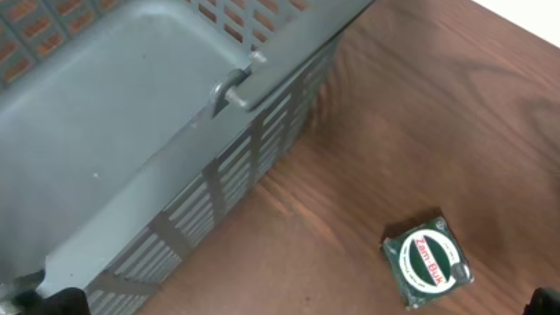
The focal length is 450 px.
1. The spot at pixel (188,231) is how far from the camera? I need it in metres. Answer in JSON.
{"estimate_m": 0.299}
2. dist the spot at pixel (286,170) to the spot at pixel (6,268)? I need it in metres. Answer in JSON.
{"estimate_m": 0.261}
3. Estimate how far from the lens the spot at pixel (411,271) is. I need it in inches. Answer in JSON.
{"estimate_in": 15.3}
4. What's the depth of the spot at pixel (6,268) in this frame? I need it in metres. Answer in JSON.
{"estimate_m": 0.398}
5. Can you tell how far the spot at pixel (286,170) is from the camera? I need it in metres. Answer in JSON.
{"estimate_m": 0.445}
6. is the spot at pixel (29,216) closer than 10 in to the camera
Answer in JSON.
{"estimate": false}
